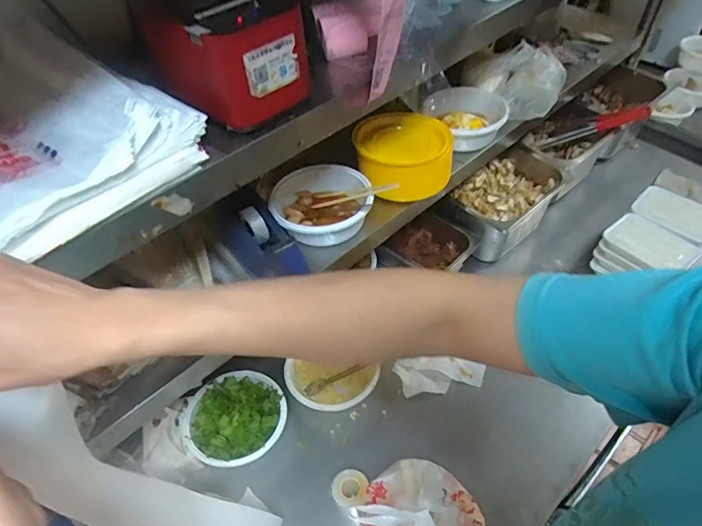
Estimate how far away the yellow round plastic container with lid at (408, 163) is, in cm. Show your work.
Opposite edges: (352, 143), (453, 143)
Actual size ~ 18.0 cm
Size in pixels = 453 - 352 = 101 px
Focal length ~ 450 px
Depth = focal length * actual size / size in pixels = 450 * 18.0 / 101 = 80.2 cm
